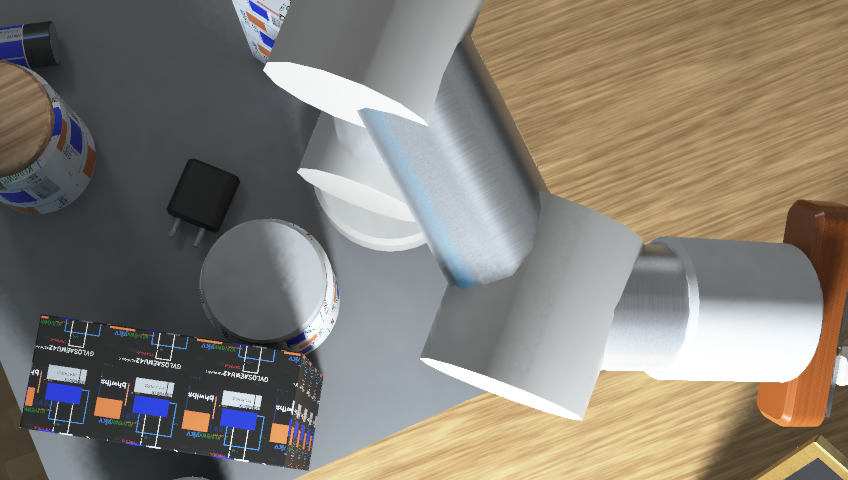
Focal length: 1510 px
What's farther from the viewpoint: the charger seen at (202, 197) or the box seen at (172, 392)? The charger.
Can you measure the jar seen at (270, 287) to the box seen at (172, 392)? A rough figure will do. 0.13 meters.
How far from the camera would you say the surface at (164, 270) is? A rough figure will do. 1.09 meters.
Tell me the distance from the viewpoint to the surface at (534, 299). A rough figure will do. 0.71 meters.
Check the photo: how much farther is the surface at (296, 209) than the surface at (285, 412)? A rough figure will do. 0.22 meters.
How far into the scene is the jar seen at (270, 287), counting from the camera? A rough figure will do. 0.97 meters.
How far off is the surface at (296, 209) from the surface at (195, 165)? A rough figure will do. 0.08 meters.
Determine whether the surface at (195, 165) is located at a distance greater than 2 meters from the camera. No.
